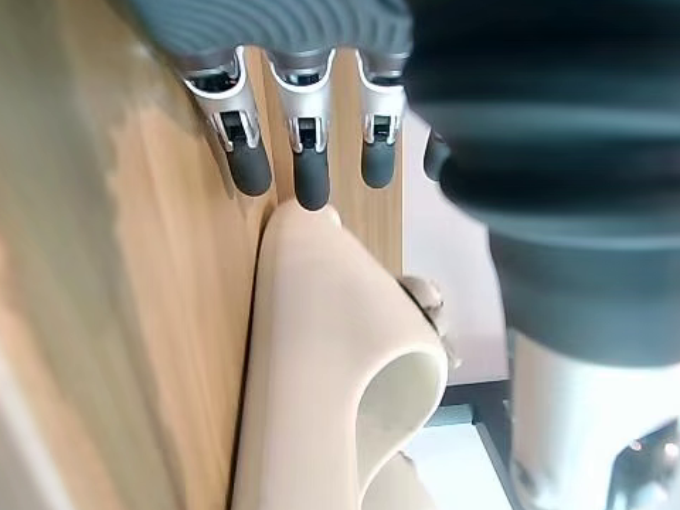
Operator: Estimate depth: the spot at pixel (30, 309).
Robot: I'd say 5.0 centimeters.
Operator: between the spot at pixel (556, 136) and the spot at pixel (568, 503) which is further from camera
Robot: The spot at pixel (568, 503) is deeper.
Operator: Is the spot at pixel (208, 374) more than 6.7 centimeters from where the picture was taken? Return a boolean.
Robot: true
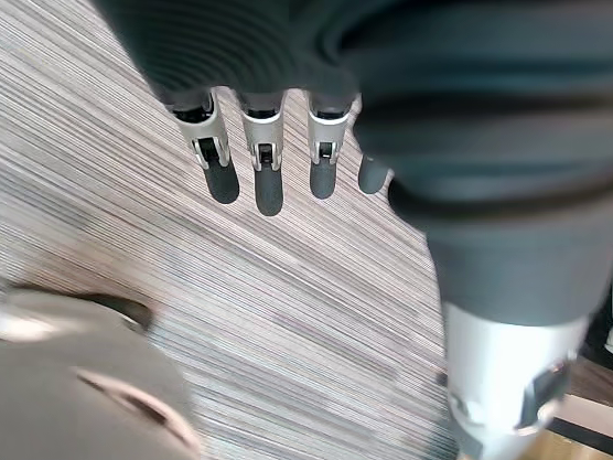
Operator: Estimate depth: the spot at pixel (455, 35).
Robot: I'd say 4.3 centimeters.
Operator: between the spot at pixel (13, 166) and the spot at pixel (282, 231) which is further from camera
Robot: The spot at pixel (282, 231) is deeper.
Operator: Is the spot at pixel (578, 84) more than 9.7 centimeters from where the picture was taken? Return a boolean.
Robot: false
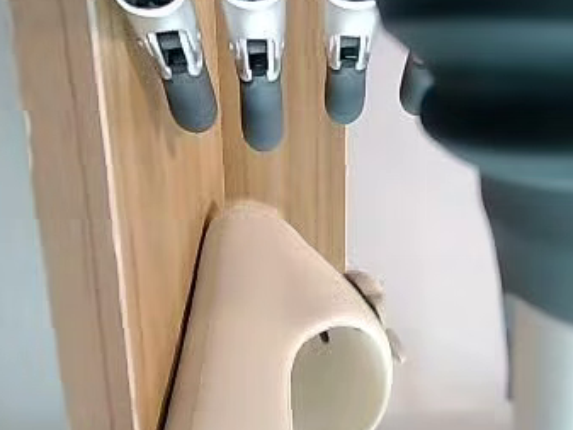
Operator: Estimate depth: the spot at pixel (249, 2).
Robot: I'd say 11.2 centimeters.
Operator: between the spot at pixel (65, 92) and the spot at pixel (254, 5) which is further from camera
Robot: The spot at pixel (254, 5) is deeper.
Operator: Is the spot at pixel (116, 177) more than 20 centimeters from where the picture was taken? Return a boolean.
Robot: false
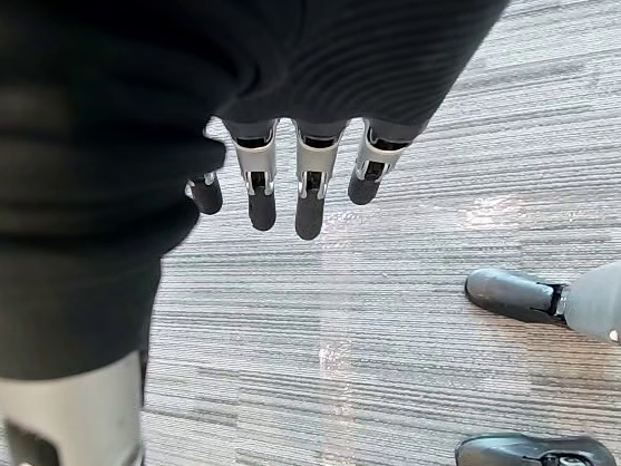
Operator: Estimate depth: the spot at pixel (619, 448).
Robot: I'd say 45.9 centimeters.
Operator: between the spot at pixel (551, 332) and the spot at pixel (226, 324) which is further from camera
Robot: The spot at pixel (226, 324) is deeper.
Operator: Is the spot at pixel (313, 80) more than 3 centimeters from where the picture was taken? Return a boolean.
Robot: true
